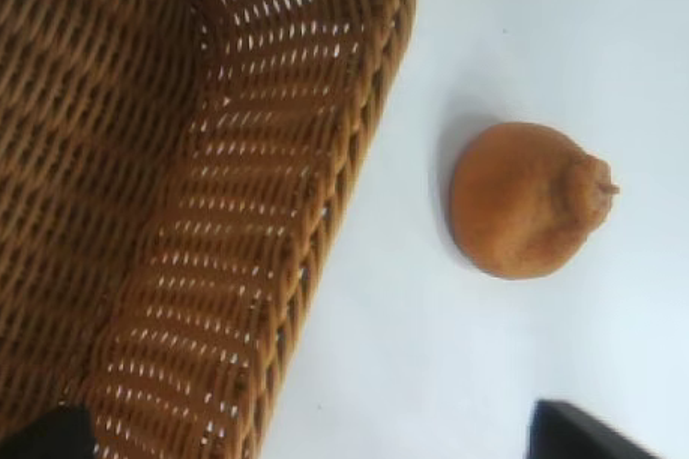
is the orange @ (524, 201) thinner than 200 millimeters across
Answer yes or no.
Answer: yes
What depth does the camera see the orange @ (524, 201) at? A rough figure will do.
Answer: 396 millimeters
